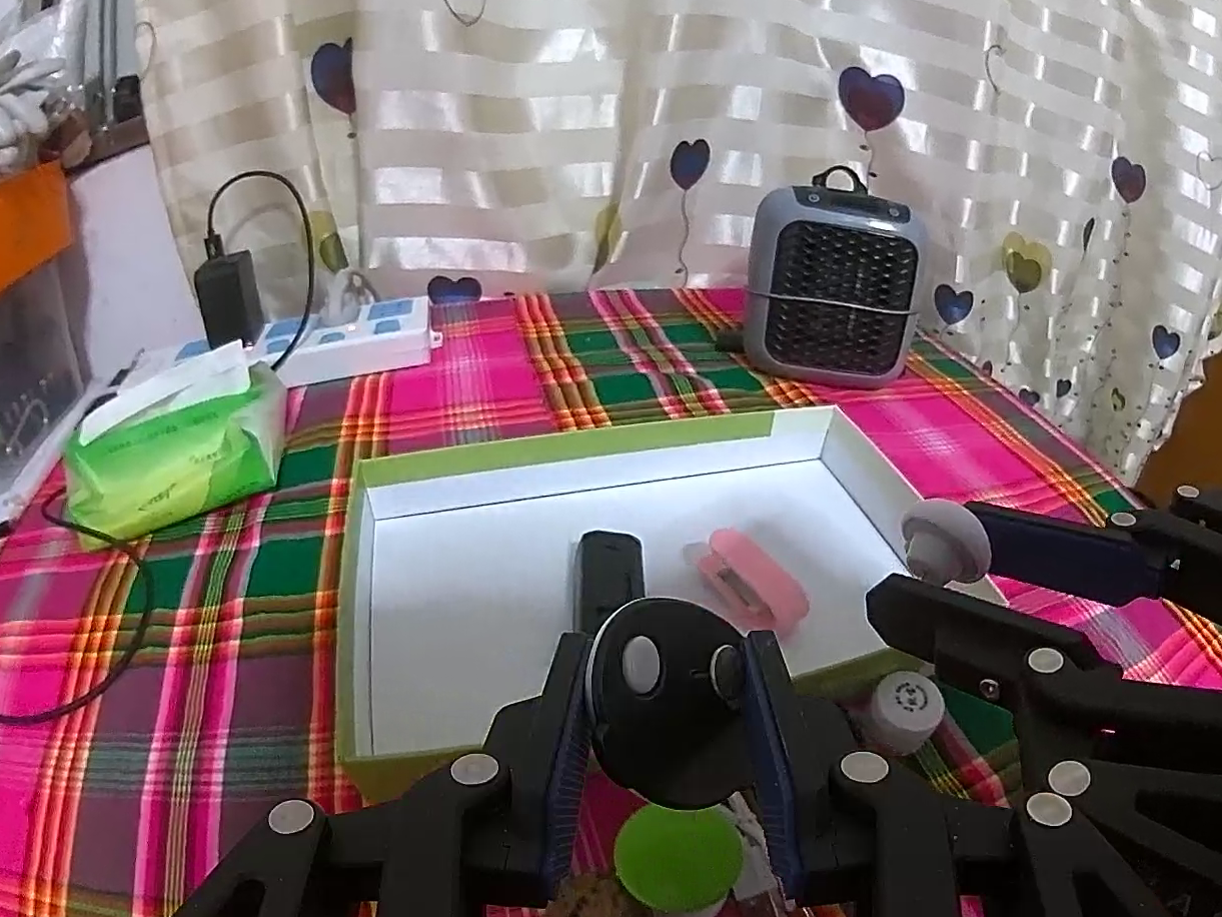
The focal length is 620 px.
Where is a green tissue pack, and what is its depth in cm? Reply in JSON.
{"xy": [184, 442], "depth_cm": 25.2}
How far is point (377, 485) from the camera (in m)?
0.258
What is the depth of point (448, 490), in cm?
27.2
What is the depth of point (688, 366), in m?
0.424
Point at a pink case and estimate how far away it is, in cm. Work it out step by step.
Location: (752, 583)
Edges: (707, 545), (791, 629)
Apparent span = √((791 - 707)² + (629 - 545)²) = 119 px
Actual span ≈ 4.6 cm
Depth = focal length · actual span / apparent span = 620 · 4.6 / 119 = 24.0 cm
